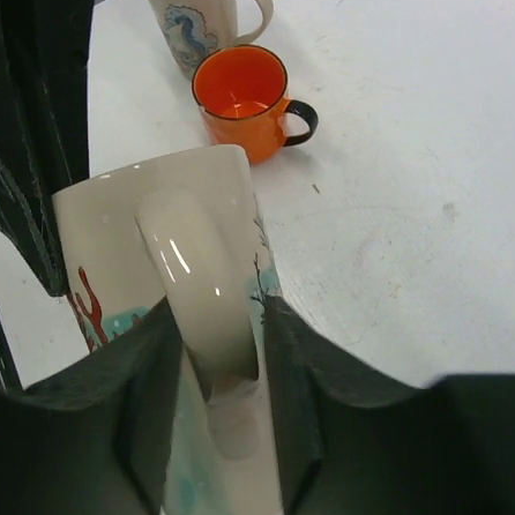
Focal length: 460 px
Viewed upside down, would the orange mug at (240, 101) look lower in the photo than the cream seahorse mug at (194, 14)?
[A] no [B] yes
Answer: A
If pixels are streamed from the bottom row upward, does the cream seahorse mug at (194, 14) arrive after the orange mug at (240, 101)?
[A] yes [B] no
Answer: A
